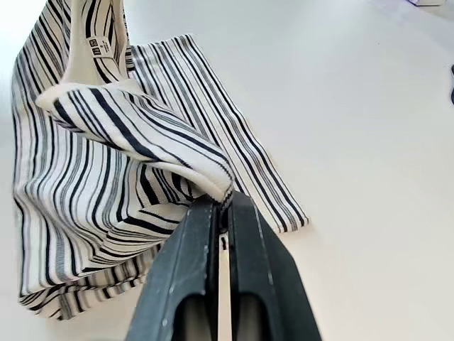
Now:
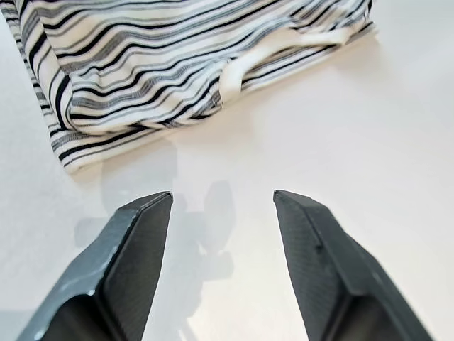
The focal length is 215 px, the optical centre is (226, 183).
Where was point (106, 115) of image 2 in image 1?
moved
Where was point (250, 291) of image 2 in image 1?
out of view
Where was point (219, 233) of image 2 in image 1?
out of view
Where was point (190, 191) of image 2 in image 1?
out of view
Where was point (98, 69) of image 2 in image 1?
moved
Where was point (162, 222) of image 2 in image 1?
on the gripper
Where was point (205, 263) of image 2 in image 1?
out of view
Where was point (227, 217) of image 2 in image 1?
out of view
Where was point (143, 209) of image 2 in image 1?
on the gripper
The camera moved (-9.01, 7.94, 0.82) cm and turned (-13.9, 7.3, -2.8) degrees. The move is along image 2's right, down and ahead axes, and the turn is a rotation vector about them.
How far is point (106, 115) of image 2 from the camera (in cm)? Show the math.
Same point in image 1: it moved, so can't triangulate
Estimated depth ≈ 15.7 cm
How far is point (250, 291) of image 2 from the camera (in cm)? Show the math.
Same point in image 1: out of view, so can't triangulate
Estimated depth ≈ 14.8 cm
